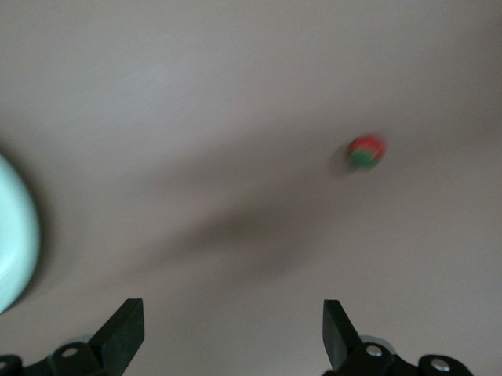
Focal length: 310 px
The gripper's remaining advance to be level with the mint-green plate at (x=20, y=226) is 9.1 centimeters.
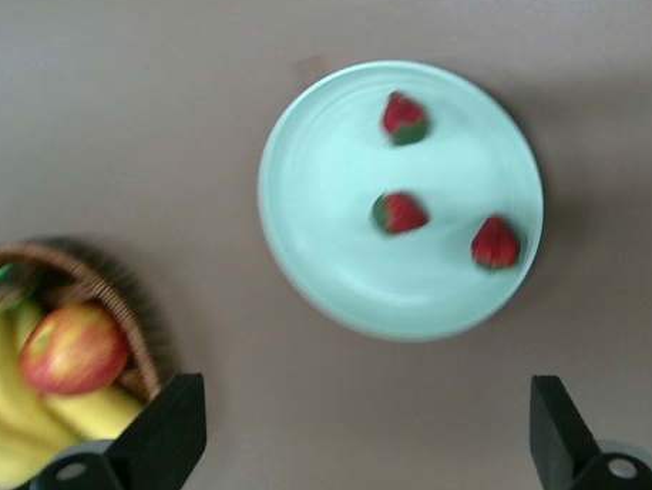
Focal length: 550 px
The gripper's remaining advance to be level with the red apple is 25.4 centimeters.
